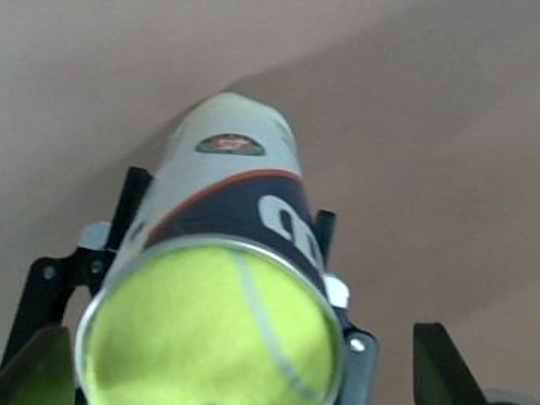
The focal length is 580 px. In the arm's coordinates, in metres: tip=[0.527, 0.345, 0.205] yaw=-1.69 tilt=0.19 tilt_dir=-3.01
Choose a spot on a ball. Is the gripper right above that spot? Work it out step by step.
Ball: pixel (212, 362)
Where the gripper would land: (244, 335)
Error right in the picture ~ -0.007 m
Error up in the picture ~ 0.003 m
Picture right, in the arm's axes = (cos(yaw), sin(yaw)) = (cos(-1.69), sin(-1.69)) = (-0.119, -0.993)
Picture up, in the arm's axes = (-sin(yaw), cos(yaw)) = (0.993, -0.119)
Move = error right * picture right + error up * picture up = -0.007 * (-0.119, -0.993) + 0.003 * (0.993, -0.119) = (0.004, 0.007) m
New position = tip + move = (0.527, 0.345) + (0.004, 0.007) = (0.531, 0.352) m
Distance to move = sqrt(0.004**2 + 0.007**2) = 0.008 m
Lined up (within 0.02 m)? 0.008 < 0.02, so yes
